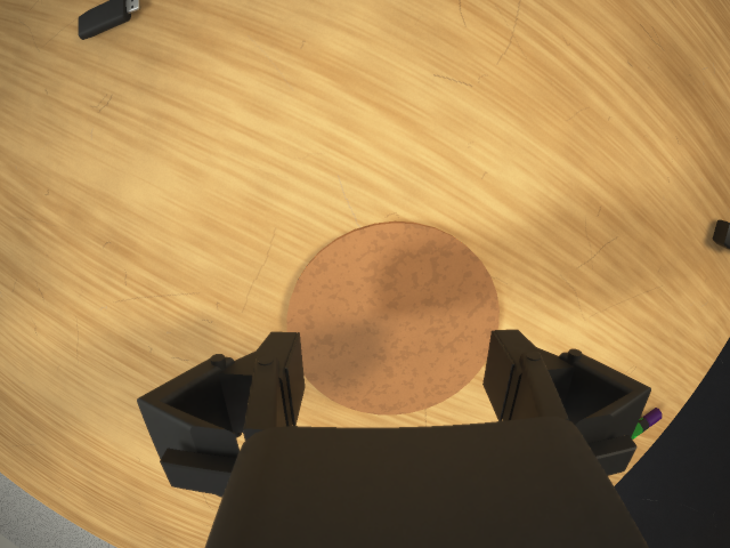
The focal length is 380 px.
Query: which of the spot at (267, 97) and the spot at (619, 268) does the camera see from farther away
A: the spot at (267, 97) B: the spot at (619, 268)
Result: B
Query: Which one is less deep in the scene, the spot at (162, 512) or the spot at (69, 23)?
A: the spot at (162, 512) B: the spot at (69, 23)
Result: B
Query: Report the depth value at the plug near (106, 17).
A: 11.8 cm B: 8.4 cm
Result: A
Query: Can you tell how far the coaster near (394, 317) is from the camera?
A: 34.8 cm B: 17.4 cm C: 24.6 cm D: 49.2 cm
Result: B
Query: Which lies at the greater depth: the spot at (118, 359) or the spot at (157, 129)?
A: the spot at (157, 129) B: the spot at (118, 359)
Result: B
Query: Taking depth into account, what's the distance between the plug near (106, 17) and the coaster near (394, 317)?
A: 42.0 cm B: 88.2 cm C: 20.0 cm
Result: C
